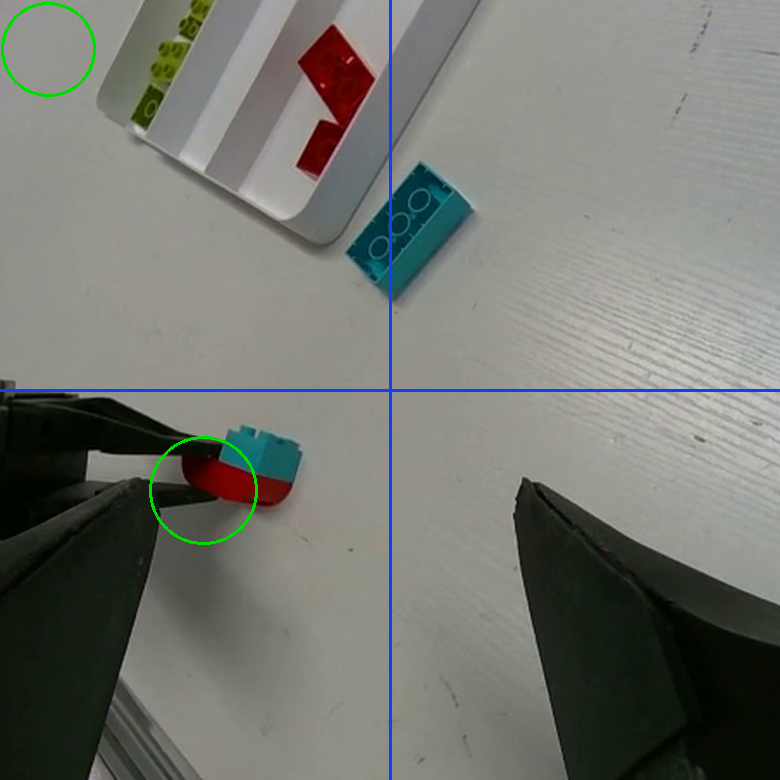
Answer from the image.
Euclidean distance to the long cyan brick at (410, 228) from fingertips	24 cm
